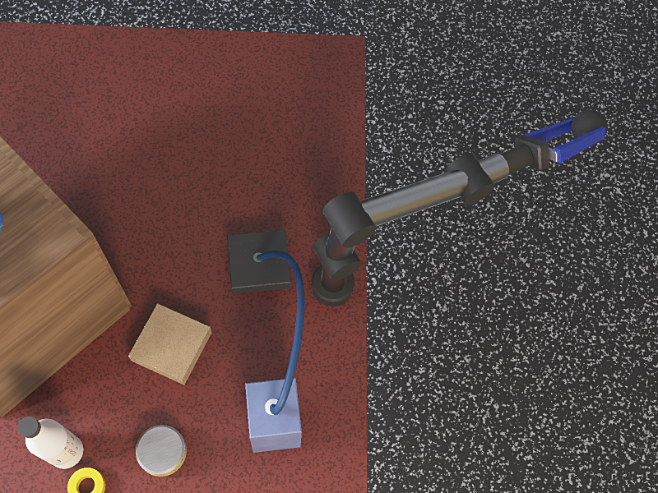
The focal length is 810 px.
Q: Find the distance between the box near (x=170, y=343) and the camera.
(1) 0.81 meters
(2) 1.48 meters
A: 2
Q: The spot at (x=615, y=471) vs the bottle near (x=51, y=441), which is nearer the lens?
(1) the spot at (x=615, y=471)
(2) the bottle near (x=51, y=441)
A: 2
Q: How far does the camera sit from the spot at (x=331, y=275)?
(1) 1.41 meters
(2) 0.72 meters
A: 1
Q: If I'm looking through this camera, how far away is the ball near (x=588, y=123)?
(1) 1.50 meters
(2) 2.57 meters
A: 1
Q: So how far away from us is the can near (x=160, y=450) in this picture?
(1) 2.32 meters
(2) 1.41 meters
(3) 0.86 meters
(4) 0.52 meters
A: 2
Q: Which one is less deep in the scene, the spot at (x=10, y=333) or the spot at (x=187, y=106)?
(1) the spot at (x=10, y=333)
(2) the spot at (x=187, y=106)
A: 1
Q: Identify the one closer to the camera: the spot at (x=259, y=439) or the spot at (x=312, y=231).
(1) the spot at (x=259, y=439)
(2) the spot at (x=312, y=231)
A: 1
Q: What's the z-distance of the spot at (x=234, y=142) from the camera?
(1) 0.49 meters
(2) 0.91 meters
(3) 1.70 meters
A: 3
